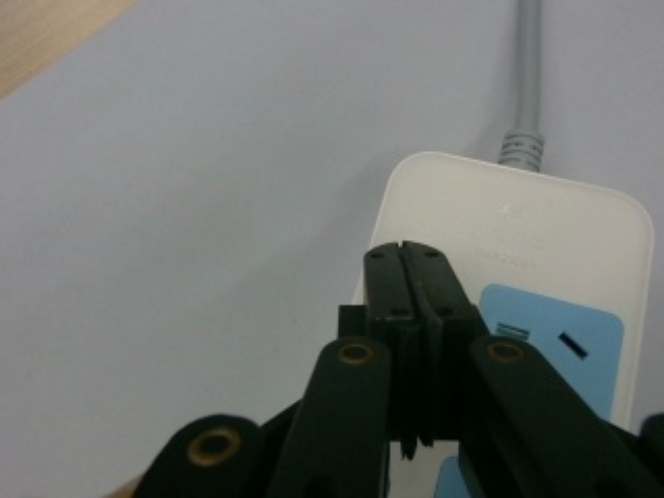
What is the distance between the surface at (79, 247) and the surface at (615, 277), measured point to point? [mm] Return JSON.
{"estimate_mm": 174}

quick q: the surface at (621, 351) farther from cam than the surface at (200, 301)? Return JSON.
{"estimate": false}

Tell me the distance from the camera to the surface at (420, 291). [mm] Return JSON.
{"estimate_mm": 83}

